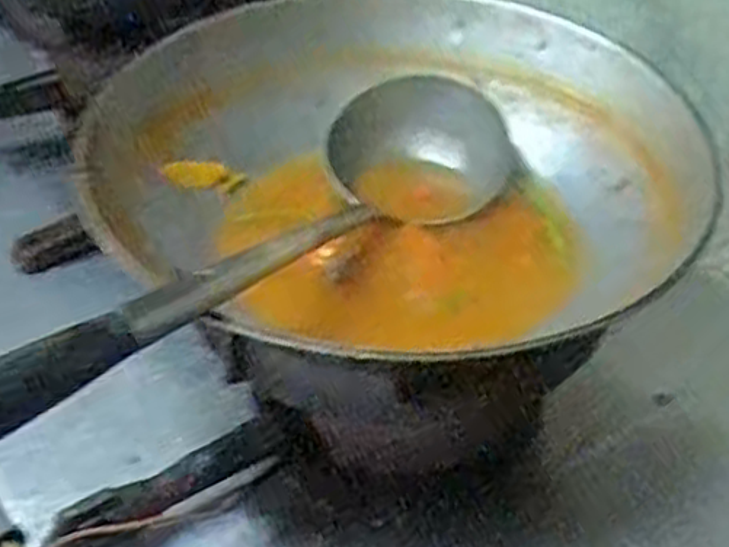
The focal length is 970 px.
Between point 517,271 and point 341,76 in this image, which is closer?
point 517,271

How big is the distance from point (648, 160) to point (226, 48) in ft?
1.106

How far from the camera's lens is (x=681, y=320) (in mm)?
839

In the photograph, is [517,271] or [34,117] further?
[34,117]

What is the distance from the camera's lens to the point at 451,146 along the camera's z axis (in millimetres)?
777

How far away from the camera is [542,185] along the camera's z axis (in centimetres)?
73.2

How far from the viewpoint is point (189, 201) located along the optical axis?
2.482 feet

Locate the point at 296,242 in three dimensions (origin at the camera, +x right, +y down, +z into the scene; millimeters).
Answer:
(-42, -19, 609)

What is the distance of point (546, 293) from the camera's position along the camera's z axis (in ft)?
2.236

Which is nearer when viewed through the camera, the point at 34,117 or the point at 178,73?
the point at 178,73

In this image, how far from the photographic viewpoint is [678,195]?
0.670m

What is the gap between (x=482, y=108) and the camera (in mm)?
775

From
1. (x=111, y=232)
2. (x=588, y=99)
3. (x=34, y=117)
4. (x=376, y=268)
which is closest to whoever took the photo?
(x=376, y=268)

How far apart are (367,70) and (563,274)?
250mm

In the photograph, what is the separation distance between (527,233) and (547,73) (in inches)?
5.99

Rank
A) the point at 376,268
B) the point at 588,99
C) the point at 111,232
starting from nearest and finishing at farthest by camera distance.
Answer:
the point at 376,268 → the point at 588,99 → the point at 111,232

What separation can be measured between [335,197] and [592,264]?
19.3 cm

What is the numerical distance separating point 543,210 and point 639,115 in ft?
0.320

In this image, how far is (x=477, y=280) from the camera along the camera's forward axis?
687mm

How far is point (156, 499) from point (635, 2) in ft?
2.636

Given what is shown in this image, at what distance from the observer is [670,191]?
0.674m

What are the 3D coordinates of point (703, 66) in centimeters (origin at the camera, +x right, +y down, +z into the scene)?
(35.2, -21.6, 100.4)

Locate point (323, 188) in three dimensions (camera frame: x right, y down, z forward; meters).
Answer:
(-0.030, -0.062, 0.720)
